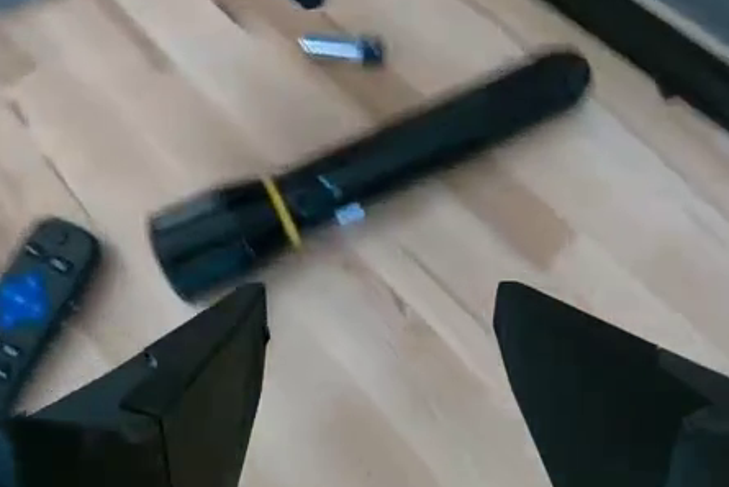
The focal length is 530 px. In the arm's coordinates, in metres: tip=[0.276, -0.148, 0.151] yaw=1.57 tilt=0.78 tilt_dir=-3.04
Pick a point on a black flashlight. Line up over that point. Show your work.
Black flashlight: pixel (221, 232)
Going straight down, the gripper lands at: (390, 388)
Gap right in the picture ≈ -0.073 m
Gap up in the picture ≈ 0.062 m
Picture right, in the arm's axes = (cos(yaw), sin(yaw)) = (cos(1.57), sin(1.57)) = (0.001, 1.000)
Picture up, in the arm's axes = (-sin(yaw), cos(yaw)) = (-1.000, 0.001)
Move = gap right · picture right + gap up · picture up = -0.073 · (0.001, 1.000) + 0.062 · (-1.000, 0.001) = (-0.062, -0.073) m
New position = tip + move = (0.276, -0.148) + (-0.062, -0.073) = (0.214, -0.221) m
Distance to move = √((-0.062)² + (-0.073)²) = 0.096 m
Already lined up (within 0.02 m)? 0.096 ≥ 0.02, so no
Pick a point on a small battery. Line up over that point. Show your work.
Small battery: pixel (357, 50)
Going straight down, the gripper lands at: (390, 388)
Gap right in the picture ≈ -0.013 m
Gap up in the picture ≈ 0.186 m
Picture right, in the arm's axes = (cos(yaw), sin(yaw)) = (cos(1.57), sin(1.57)) = (0.001, 1.000)
Picture up, in the arm's axes = (-sin(yaw), cos(yaw)) = (-1.000, 0.001)
Move = gap right · picture right + gap up · picture up = -0.013 · (0.001, 1.000) + 0.186 · (-1.000, 0.001) = (-0.186, -0.013) m
New position = tip + move = (0.276, -0.148) + (-0.186, -0.013) = (0.090, -0.161) m
Distance to move = √((-0.186)² + (-0.013)²) = 0.186 m
Already lined up (within 0.02 m)? 0.186 ≥ 0.02, so no
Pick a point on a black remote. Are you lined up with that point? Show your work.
Black remote: pixel (43, 281)
Going straight down, the gripper lands at: (390, 388)
Gap right in the picture ≈ -0.169 m
Gap up in the picture ≈ 0.048 m
Picture right, in the arm's axes = (cos(yaw), sin(yaw)) = (cos(1.57), sin(1.57)) = (0.001, 1.000)
Picture up, in the arm's axes = (-sin(yaw), cos(yaw)) = (-1.000, 0.001)
Move = gap right · picture right + gap up · picture up = -0.169 · (0.001, 1.000) + 0.048 · (-1.000, 0.001) = (-0.048, -0.169) m
New position = tip + move = (0.276, -0.148) + (-0.048, -0.169) = (0.228, -0.317) m
Distance to move = √((-0.048)² + (-0.169)²) = 0.176 m
Lined up (within 0.02 m)? 0.176 ≥ 0.02, so no
